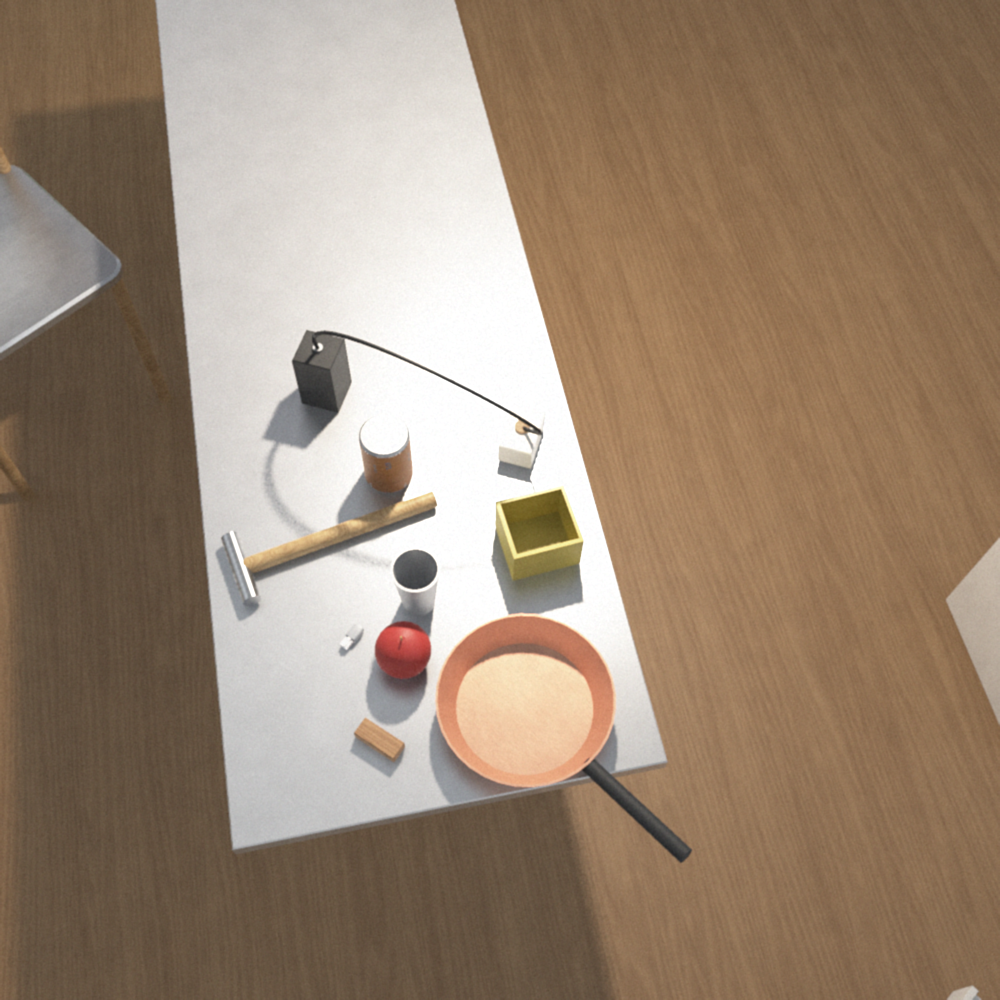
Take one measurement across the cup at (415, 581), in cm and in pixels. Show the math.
Actual span: about 6.3 cm
Edge pixels: (393, 581), (438, 581)
Apparent span = 438 - 393 = 45 px
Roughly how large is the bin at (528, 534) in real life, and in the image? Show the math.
Actual span: about 11.5 cm
Edge pixels: (500, 542), (577, 522)
Apparent span = sqrt((577 - 500)^2 + (542 - 522)^2) = 80 px
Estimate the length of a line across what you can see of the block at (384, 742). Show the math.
Actual span: about 6.6 cm
Edge pixels: (359, 726), (400, 753)
Apparent span = sqrt((400 - 359)^2 + (753 - 726)^2) = 49 px
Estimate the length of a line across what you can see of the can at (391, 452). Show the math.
Actual span: about 7.1 cm
Edge pixels: (361, 456), (411, 450)
Apparent span = sqrt((411 - 361)^2 + (456 - 450)^2) = 50 px
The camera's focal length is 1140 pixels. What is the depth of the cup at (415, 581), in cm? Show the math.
Distance from the camera = focal length * actual span / apparent span = 1140 * 6.3 / 45 = 159.6 cm
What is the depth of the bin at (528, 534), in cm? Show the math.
Distance from the camera = focal length * actual span / apparent span = 1140 * 11.5 / 80 = 163.9 cm
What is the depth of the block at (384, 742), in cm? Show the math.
Distance from the camera = focal length * actual span / apparent span = 1140 * 6.6 / 49 = 153.6 cm
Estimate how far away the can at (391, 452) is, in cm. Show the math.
Distance from the camera = focal length * actual span / apparent span = 1140 * 7.1 / 50 = 161.9 cm
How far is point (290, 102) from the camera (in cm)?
211.2
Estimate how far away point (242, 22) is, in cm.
221.7
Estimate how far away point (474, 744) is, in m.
1.52
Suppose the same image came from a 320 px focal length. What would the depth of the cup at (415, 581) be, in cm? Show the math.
Distance from the camera = focal length * actual span / apparent span = 320 * 6.3 / 45 = 44.8 cm
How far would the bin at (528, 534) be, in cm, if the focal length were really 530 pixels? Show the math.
Distance from the camera = focal length * actual span / apparent span = 530 * 11.5 / 80 = 76.2 cm
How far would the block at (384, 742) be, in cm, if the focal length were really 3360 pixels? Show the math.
Distance from the camera = focal length * actual span / apparent span = 3360 * 6.6 / 49 = 452.6 cm
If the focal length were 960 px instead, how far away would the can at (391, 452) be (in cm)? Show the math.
Distance from the camera = focal length * actual span / apparent span = 960 * 7.1 / 50 = 136.3 cm
